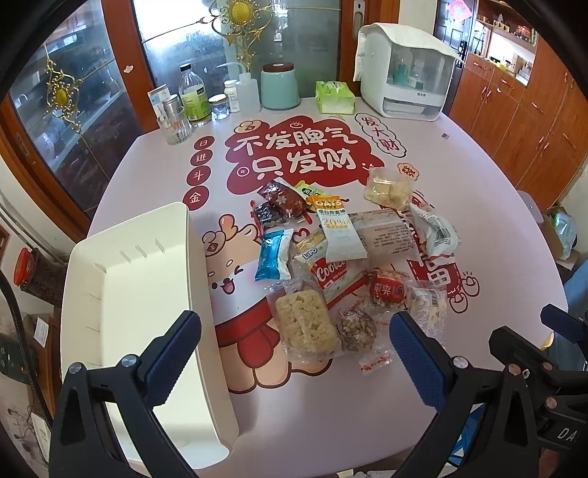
How far from the camera would you say point column 119, row 222 is? Tell me briefly. About 367 mm from the camera.
How far from the camera would you say point column 287, row 258 is? Tell me briefly. About 292 mm from the camera.
How far from the camera would you say point column 108, row 257 is? Tell me briefly. About 288 mm from the camera.
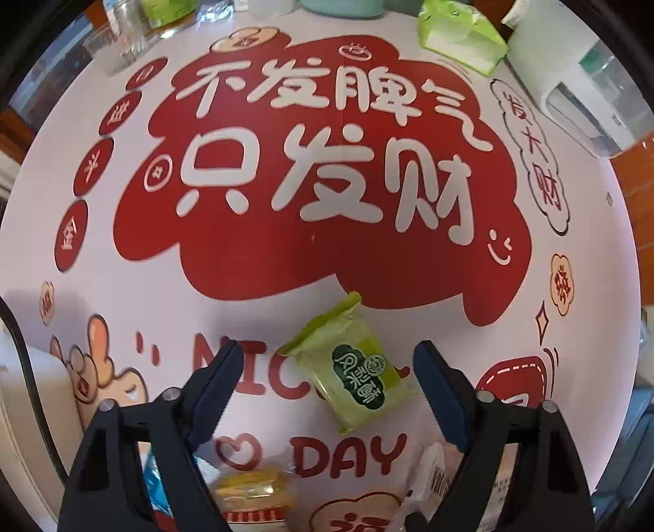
How far from the camera would you say point column 498, row 264 is? Tell me briefly. About 143 mm from the camera.
How far from the camera would you say point column 352, row 181 is? Tell me briefly. About 143 mm from the camera.
How far from the camera would you say point column 145, row 236 is? Tell me briefly. About 129 mm from the camera.
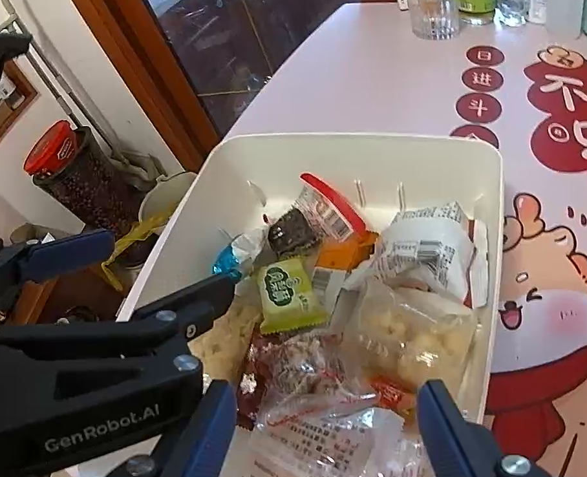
How far from the camera would you say point column 586, row 414 is? Tell me briefly. About 199 mm from the camera.
How far from the camera would you say point column 148, row 326 is? Tell me briefly. About 118 mm from the camera.
How far from the camera would you say point column 413, row 149 is? Tell me briefly. About 286 mm from the camera.
